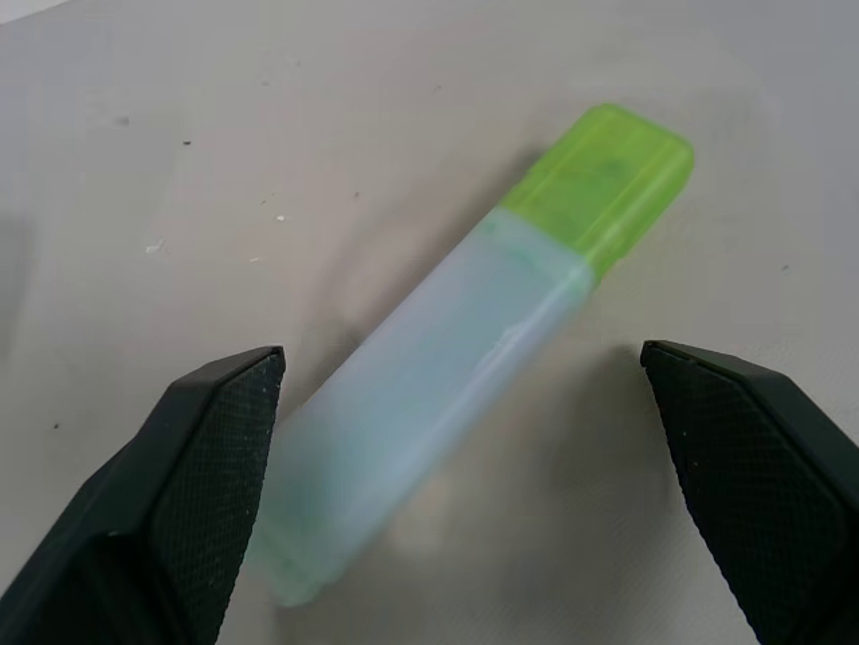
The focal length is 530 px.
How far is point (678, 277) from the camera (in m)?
0.10
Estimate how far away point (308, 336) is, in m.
0.11
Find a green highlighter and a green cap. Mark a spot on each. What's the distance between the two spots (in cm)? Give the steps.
Green highlighter: pixel (353, 450), depth ≈ 8.9 cm
Green cap: pixel (615, 171), depth ≈ 10.1 cm
Difference in the image plane ≈ 7.0 cm
Depth difference = 10.1 − 8.9 = 1.2 cm
Total distance = √(difference in the image plane² + depth difference²) = √(7.0² + 1.2²) = 7.1 cm
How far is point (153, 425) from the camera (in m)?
0.07
